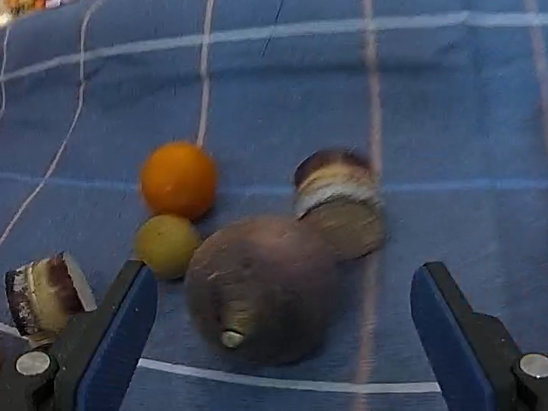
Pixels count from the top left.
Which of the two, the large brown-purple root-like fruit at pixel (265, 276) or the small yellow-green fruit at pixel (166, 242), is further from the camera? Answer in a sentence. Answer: Of the pair the large brown-purple root-like fruit at pixel (265, 276) and the small yellow-green fruit at pixel (166, 242), the one farther out is the small yellow-green fruit.
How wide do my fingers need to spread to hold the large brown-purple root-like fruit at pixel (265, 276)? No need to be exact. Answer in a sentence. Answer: The width of the large brown-purple root-like fruit at pixel (265, 276) is 5 cm.
